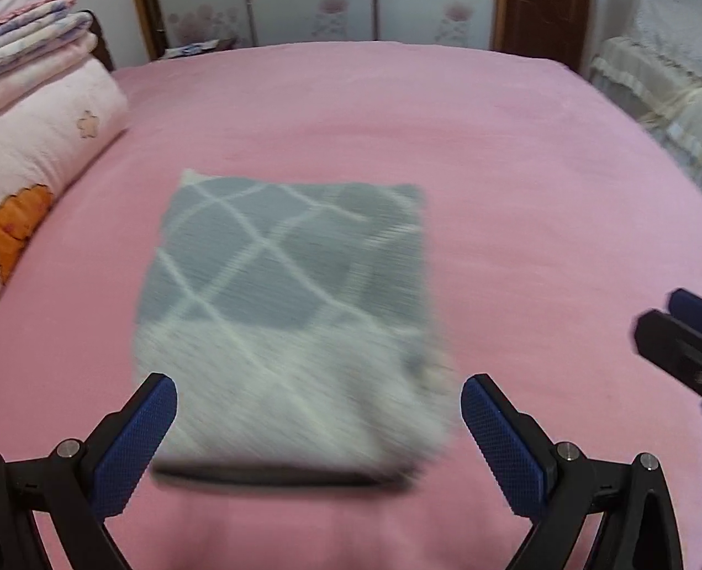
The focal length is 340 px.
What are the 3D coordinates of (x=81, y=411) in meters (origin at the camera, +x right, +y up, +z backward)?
(-0.286, -0.141, -0.260)

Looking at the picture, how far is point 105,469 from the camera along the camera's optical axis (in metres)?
0.057

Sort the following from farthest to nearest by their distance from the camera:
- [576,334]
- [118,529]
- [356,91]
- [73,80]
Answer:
1. [356,91]
2. [73,80]
3. [576,334]
4. [118,529]

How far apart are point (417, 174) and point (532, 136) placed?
34.6 cm

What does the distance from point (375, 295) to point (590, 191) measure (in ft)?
1.723

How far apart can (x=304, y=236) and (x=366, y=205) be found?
60 mm

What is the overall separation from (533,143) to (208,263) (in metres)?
0.660

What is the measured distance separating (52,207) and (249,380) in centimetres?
65.0

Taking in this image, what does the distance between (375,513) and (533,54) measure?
3.084 meters

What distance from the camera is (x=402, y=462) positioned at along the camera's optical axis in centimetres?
19.4

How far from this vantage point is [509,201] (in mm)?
465

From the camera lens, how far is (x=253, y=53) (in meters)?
1.034

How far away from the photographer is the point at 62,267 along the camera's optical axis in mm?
384

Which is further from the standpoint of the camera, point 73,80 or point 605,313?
point 73,80

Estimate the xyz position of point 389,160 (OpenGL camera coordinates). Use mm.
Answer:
(66, 203, -528)

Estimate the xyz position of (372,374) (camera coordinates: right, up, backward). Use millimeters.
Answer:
(14, -56, -207)

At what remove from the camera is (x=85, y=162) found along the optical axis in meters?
0.496

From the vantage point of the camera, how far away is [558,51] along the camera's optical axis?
1.898m

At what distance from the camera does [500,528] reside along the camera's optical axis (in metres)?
0.213

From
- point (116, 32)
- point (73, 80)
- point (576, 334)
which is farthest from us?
point (116, 32)

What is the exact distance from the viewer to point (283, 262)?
26.0 cm

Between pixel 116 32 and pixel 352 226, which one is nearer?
pixel 352 226

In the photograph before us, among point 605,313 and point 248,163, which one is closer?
point 605,313
